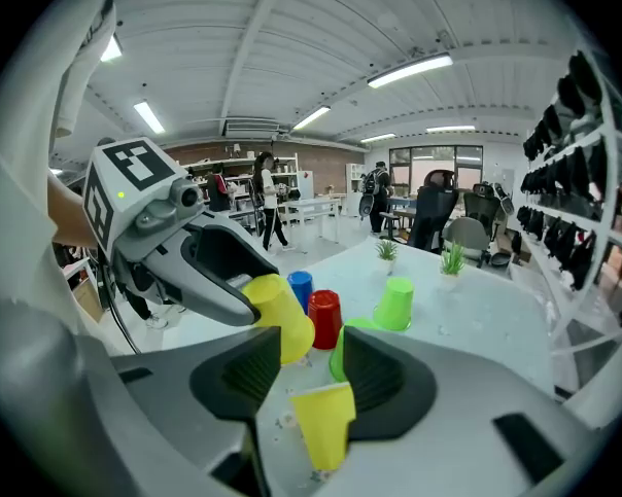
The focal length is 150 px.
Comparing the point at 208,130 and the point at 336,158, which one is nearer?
the point at 208,130

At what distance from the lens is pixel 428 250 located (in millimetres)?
1170

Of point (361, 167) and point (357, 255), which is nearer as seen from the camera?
point (357, 255)

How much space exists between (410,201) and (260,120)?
12.454ft

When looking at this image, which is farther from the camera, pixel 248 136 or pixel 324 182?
pixel 324 182

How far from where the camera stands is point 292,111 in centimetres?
287.7

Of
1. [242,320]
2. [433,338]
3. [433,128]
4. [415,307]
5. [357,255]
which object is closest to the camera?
[242,320]

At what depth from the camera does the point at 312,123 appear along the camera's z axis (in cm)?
363.0

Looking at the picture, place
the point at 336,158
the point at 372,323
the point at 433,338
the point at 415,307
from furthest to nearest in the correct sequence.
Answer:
1. the point at 336,158
2. the point at 415,307
3. the point at 433,338
4. the point at 372,323

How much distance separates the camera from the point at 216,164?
298.4 cm

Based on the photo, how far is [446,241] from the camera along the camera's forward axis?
1.250 metres

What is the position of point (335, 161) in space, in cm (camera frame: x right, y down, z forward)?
(83.7, -304.7, 494.6)

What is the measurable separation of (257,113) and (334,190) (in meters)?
3.352

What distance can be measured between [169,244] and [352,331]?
153 millimetres

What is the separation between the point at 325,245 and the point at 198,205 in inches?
104.19

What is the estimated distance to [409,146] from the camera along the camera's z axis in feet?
13.597

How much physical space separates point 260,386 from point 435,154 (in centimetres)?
623.8

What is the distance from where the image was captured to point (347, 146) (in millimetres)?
4826

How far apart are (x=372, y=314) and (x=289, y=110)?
13.646ft

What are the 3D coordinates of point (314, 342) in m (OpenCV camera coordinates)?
(0.006, 0.148, 0.221)

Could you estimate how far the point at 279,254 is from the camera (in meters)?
2.525

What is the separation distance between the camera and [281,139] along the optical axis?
3757 millimetres

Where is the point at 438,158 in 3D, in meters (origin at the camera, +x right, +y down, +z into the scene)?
(4.031, -2.863, 3.688)
